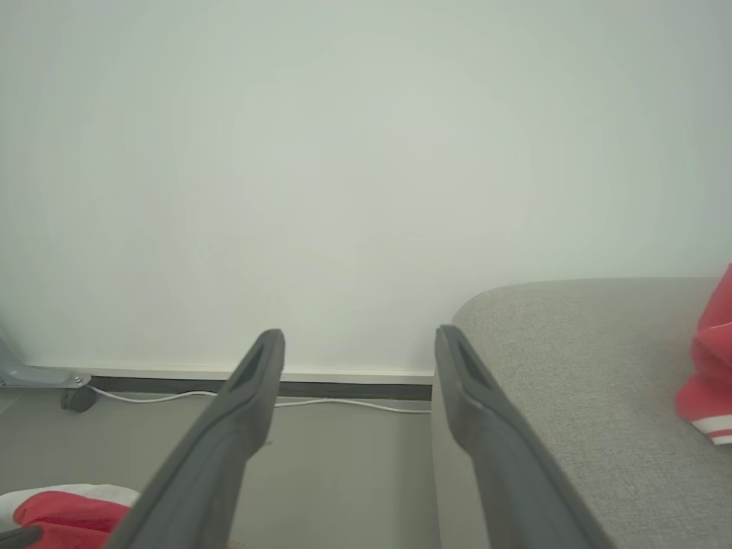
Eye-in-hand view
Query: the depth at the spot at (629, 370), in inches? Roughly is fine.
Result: about 12 inches
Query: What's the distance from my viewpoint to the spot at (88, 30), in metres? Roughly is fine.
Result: about 0.53 metres
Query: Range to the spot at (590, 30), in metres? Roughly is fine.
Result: about 0.49 metres
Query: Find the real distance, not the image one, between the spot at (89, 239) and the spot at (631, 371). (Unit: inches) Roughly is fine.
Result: about 33 inches
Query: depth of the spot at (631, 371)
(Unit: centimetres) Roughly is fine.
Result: about 30 centimetres
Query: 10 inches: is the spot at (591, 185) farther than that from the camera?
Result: yep
